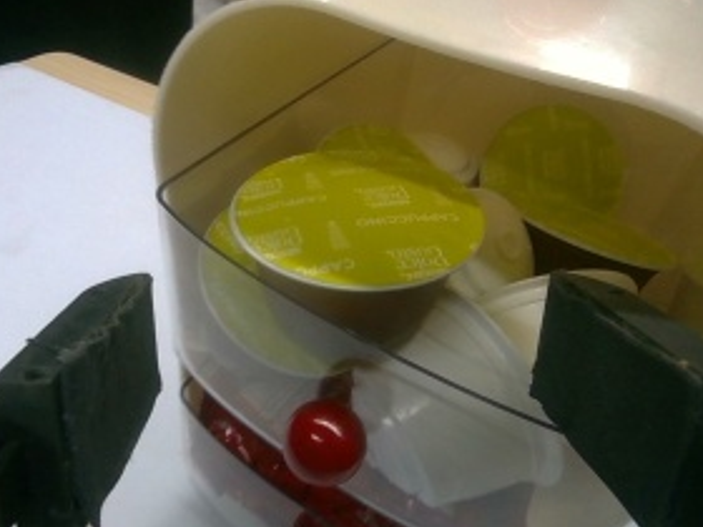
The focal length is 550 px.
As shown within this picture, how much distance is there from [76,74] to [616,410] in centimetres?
56.5

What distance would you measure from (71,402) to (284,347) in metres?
0.061

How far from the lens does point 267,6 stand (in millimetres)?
94

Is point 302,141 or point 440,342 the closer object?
point 440,342

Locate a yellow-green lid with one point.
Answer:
[357, 222]

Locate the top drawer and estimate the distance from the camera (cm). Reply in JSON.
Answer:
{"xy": [418, 387], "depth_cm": 10.6}

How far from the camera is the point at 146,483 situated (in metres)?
0.231

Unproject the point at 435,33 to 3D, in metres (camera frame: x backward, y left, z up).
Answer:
(-0.084, -0.012, 0.035)

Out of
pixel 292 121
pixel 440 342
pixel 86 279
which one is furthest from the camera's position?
pixel 86 279

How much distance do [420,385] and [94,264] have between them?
27.5 cm

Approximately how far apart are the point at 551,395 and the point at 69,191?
36.6cm

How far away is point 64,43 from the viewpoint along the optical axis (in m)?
0.988

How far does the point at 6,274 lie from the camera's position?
0.303 meters

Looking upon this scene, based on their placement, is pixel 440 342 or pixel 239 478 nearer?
pixel 440 342

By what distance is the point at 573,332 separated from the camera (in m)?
0.087

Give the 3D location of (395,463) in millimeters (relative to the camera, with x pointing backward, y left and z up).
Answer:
(-126, -10, -46)

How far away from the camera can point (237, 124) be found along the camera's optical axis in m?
0.139

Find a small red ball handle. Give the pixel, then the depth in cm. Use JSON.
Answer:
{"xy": [325, 442], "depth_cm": 10.7}

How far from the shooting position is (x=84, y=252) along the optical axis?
1.073 feet

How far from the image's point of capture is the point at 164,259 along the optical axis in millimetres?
334
